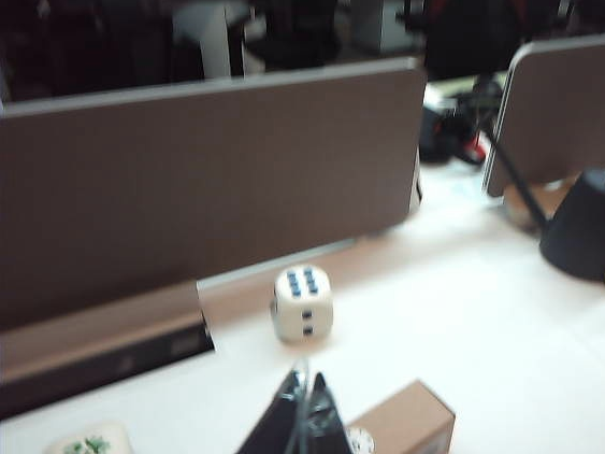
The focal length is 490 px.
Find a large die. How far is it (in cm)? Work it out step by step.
Pixel: (303, 303)
Opposite edges: (302, 265), (302, 339)
Span in the image = 339 − 265 = 74 px
True span ≈ 11.4 cm
Distance from the camera = focal length × true span / span in the image = 490 × 11.4 / 74 = 75.5 cm
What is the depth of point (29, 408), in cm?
64.4
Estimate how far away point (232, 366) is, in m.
0.711
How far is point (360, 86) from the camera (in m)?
0.762
